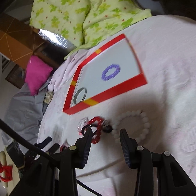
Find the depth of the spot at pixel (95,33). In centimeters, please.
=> Roughly 63.1 centimeters.
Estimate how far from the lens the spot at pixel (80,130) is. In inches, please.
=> Roughly 9.2 inches.
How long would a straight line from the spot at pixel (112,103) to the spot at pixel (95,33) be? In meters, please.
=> Roughly 0.694 meters.
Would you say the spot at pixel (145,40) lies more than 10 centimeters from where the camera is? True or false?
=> True.
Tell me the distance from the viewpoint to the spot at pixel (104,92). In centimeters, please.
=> Roughly 19.3 centimeters.
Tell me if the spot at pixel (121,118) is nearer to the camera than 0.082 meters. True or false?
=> False.
